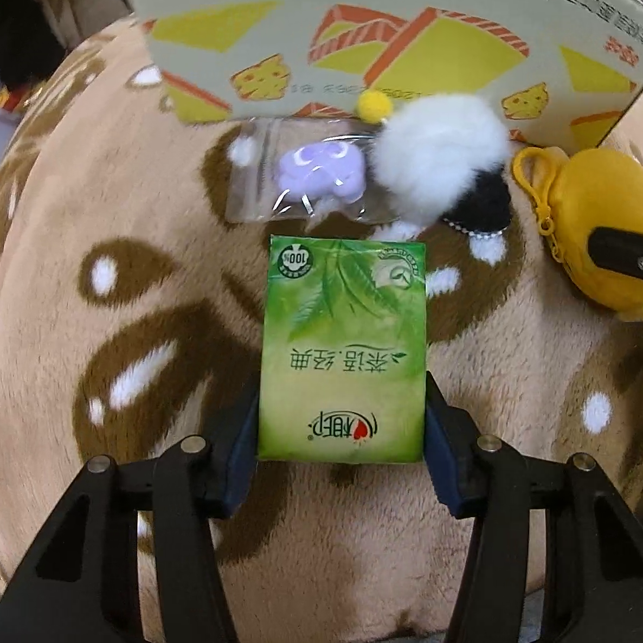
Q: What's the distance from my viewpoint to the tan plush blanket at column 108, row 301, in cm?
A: It's about 12.7 centimetres away.
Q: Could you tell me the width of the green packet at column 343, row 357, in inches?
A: Approximately 1.9 inches.
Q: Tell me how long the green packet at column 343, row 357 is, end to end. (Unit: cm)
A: close to 6.8 centimetres
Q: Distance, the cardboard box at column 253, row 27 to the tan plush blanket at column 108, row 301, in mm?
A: Around 133 millimetres, point to point.
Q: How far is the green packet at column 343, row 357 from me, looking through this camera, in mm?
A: 96 millimetres from the camera.
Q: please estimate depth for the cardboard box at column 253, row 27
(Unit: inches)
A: Roughly 3.8 inches from the viewpoint.
